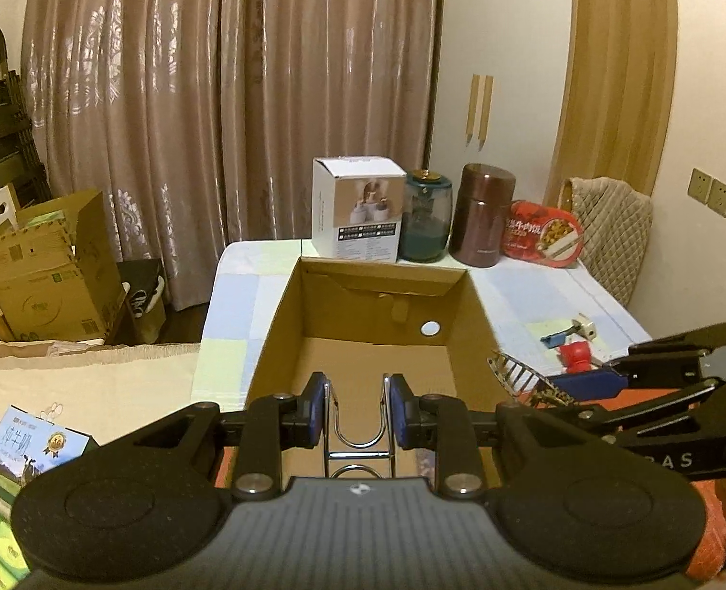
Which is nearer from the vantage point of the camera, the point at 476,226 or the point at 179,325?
the point at 476,226

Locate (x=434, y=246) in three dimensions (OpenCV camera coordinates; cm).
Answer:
(14.0, -9.4, 68.7)

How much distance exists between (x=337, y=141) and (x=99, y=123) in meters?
1.067

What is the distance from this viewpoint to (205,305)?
1.725 meters

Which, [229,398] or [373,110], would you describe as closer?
[229,398]

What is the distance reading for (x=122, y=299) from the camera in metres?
1.051

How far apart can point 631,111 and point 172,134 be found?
163.0 cm

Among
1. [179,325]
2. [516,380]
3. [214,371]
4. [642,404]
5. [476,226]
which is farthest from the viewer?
[179,325]

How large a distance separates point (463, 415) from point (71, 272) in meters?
1.054

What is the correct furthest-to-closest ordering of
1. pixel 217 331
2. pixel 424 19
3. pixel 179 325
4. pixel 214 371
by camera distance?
pixel 179 325 → pixel 424 19 → pixel 217 331 → pixel 214 371

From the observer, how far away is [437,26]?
114.6cm

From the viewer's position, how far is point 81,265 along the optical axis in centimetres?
74.9

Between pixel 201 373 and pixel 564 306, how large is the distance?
0.631 m

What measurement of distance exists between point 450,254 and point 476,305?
14.37 inches

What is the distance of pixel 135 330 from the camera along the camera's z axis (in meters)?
1.183

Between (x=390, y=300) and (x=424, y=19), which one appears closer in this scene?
(x=390, y=300)

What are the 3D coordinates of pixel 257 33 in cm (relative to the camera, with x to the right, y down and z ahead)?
(-40.3, -100.8, 106.0)

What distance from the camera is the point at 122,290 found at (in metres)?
1.047

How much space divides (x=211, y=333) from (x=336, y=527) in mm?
493

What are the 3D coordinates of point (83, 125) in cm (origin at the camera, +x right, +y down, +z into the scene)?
(-120.1, -73.1, 104.4)

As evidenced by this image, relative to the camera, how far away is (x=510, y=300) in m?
0.615

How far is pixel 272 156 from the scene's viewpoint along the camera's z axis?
134.8 centimetres

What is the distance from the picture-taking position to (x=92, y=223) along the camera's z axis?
0.806 m
